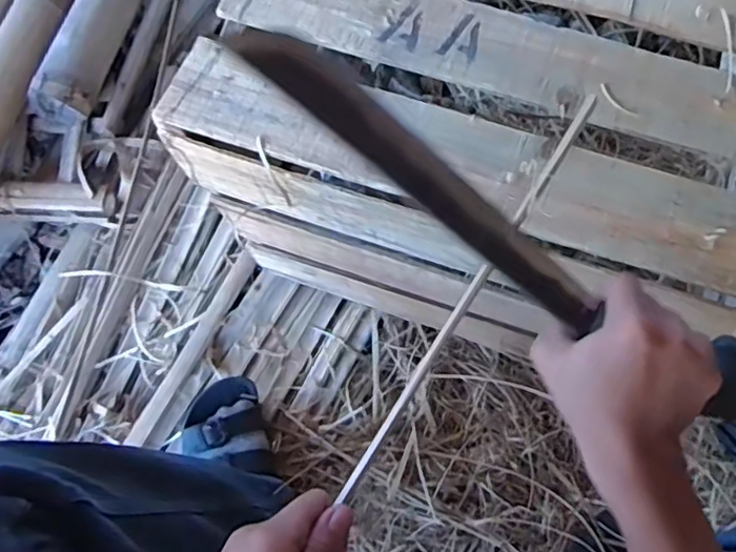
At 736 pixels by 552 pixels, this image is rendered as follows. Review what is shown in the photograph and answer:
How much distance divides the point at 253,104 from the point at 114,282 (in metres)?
0.430

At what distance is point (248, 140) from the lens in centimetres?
56.8

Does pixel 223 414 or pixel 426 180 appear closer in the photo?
pixel 426 180

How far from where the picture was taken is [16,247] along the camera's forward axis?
0.996 meters

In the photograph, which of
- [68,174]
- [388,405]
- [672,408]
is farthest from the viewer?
[68,174]

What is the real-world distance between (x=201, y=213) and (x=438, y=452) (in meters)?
0.478

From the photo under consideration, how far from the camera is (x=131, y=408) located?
0.856 metres

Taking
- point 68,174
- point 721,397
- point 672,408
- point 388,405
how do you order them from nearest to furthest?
point 672,408, point 721,397, point 388,405, point 68,174

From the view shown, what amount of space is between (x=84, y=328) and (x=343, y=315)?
1.108 ft

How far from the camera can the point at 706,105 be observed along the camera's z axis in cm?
51.5

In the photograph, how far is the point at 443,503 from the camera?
736 mm

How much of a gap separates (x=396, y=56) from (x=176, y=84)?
0.203 metres

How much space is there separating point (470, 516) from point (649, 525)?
16.29 inches

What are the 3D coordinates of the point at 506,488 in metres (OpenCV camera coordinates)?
(0.169, 0.255, 0.747)

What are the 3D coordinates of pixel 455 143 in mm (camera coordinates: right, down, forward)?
(77, -114, 533)

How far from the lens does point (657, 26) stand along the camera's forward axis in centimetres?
56.1

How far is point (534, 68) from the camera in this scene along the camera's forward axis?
0.554 meters

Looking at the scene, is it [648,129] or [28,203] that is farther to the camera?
[28,203]

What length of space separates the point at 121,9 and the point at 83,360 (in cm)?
52.2

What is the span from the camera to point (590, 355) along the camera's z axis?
356 millimetres

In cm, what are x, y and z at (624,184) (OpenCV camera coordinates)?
(21.5, -7.7, 49.9)

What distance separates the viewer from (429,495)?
29.07 inches

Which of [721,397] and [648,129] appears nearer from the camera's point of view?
[721,397]
